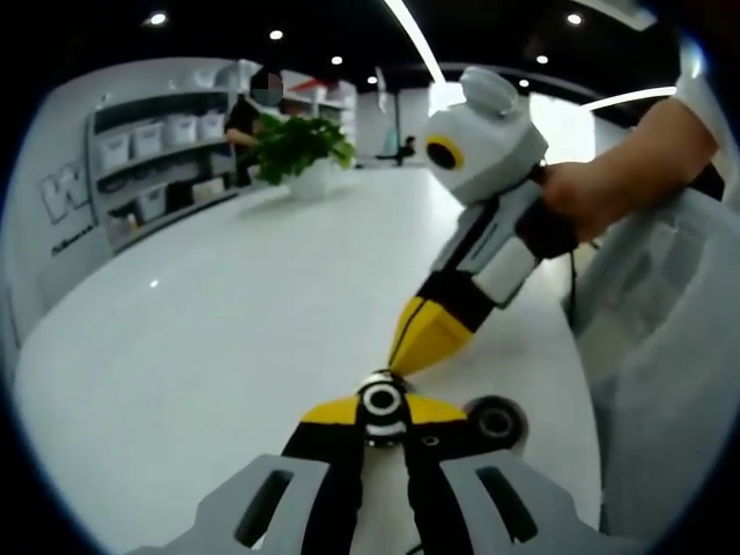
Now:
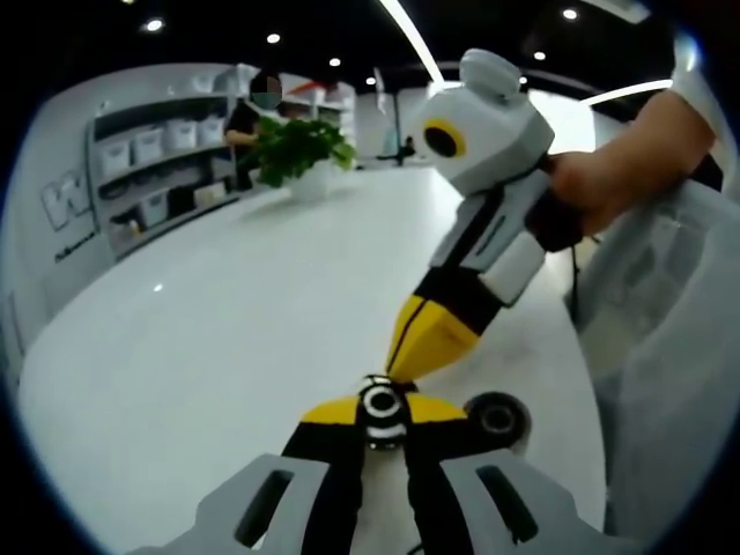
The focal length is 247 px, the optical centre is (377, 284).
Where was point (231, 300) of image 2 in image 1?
[229, 297]
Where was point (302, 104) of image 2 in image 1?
[303, 102]
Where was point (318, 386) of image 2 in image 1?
[317, 386]
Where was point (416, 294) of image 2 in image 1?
[418, 296]
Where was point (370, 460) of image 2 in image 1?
[369, 460]
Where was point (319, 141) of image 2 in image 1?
[319, 139]
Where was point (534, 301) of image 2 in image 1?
[530, 303]
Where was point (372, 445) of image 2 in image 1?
[371, 443]
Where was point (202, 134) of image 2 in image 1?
[202, 129]
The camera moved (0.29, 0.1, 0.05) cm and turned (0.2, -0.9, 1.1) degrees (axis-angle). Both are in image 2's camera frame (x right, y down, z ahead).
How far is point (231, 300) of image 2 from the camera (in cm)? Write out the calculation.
Same point in image 1: (229, 297)
Lens distortion: too large to triangulate
Depth by eye ~ 25.4 cm
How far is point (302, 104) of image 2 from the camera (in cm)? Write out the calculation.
Same point in image 1: (303, 102)
Lens distortion: too large to triangulate
Depth by eye ~ 250.8 cm
